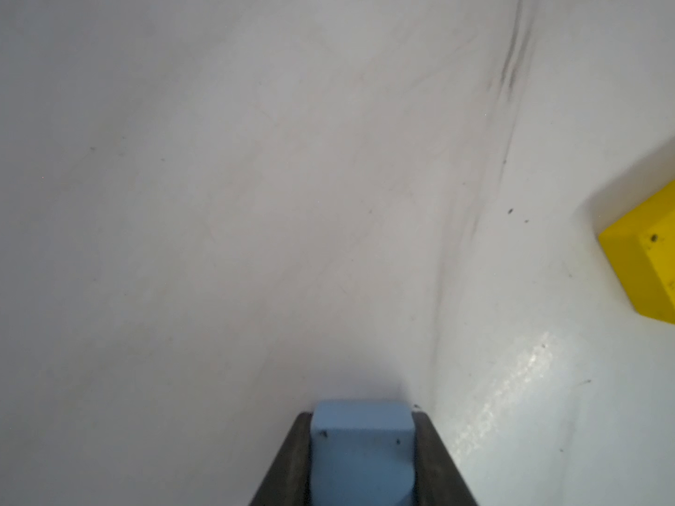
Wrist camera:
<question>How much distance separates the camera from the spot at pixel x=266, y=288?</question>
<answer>9.8 centimeters</answer>
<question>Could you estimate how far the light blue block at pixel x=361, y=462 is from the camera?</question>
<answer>8.2 centimeters</answer>
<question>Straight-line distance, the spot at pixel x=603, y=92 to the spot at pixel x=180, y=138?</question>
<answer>13.2 centimeters</answer>
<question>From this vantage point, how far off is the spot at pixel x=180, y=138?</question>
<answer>9.8 centimeters</answer>
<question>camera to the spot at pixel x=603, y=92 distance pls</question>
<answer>9.3 centimeters</answer>
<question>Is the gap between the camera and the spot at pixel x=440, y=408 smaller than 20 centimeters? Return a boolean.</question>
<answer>True</answer>
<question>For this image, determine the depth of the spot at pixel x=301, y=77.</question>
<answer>9.6 centimeters</answer>
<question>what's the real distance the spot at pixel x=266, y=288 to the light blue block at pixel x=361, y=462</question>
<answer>5.2 centimeters</answer>
